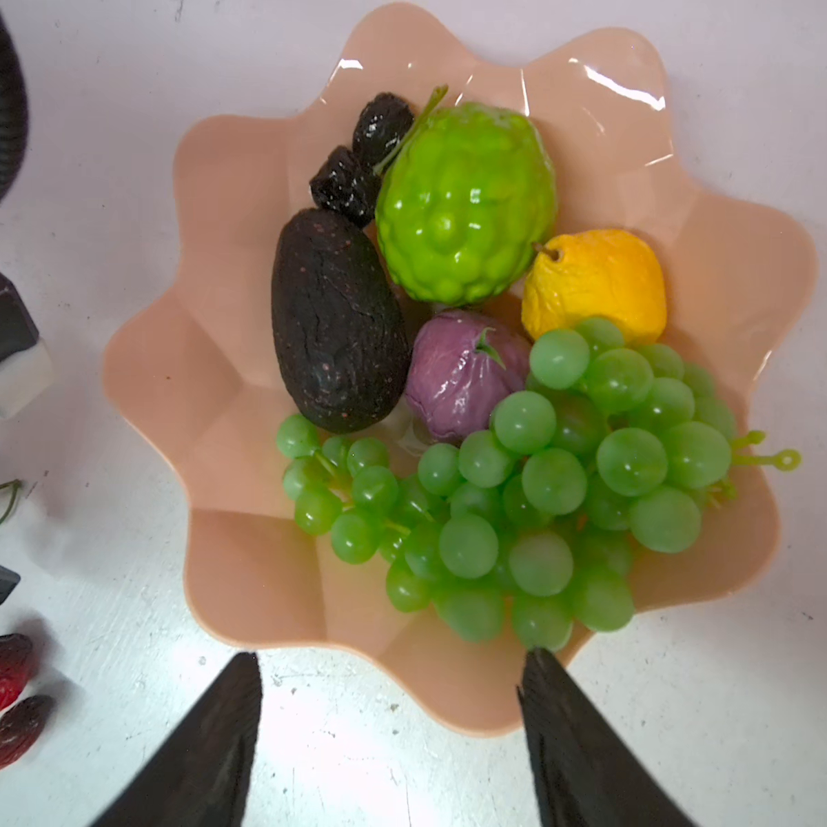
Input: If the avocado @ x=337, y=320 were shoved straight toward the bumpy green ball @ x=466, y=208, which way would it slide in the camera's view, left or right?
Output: Right
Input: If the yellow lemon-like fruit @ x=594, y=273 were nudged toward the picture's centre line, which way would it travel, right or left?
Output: Left
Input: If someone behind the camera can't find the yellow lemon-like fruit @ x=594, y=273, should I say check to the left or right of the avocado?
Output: Right
